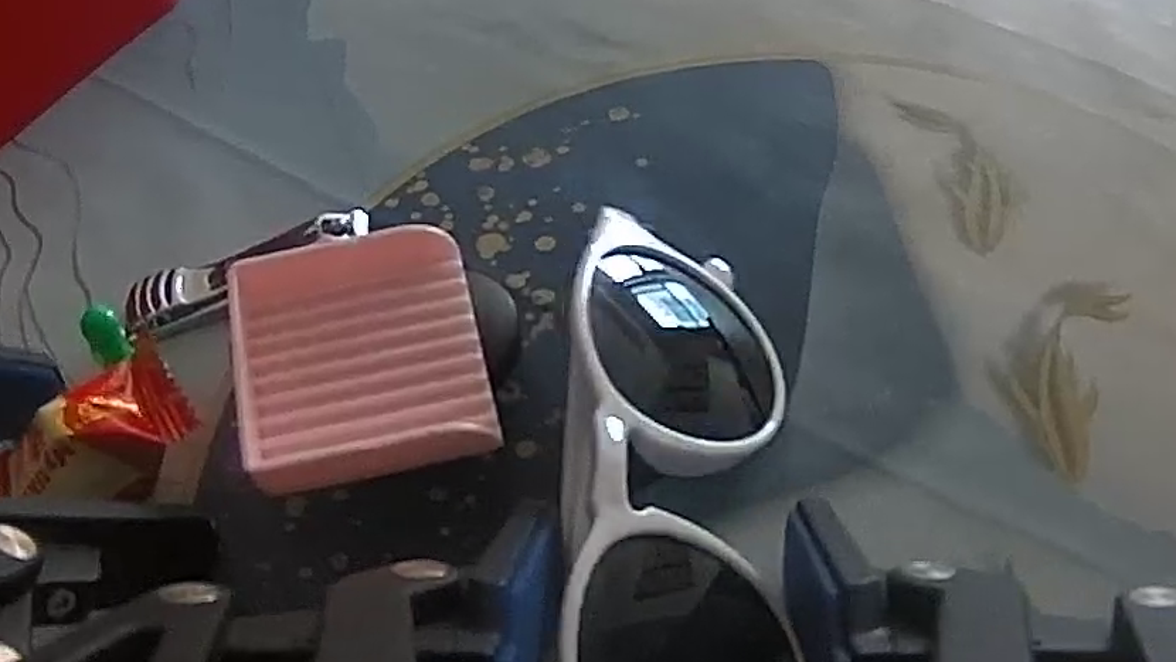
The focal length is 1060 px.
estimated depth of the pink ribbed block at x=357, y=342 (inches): 7
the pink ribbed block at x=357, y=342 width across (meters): 0.04
